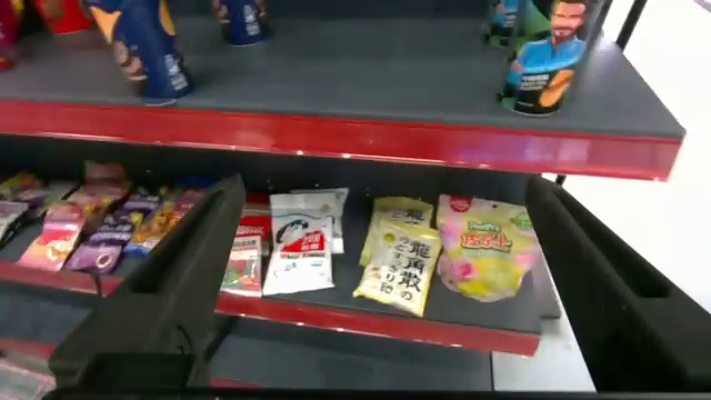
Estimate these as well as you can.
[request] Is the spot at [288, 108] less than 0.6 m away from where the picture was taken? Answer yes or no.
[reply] yes
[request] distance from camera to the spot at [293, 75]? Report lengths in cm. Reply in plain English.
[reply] The distance from the camera to the spot at [293, 75] is 44.0 cm.
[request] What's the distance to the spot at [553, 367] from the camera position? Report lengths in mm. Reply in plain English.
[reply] The spot at [553, 367] is at a depth of 1121 mm.
